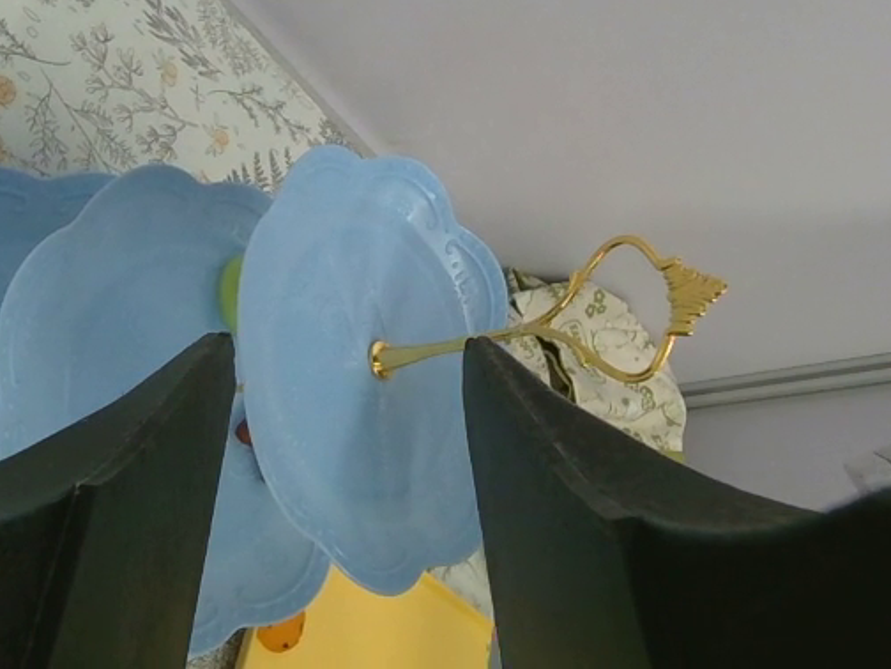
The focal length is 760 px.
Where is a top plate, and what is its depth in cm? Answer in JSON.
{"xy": [365, 262], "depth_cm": 28.3}
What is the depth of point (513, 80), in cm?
63.5
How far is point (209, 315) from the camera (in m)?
0.352
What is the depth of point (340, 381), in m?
0.260
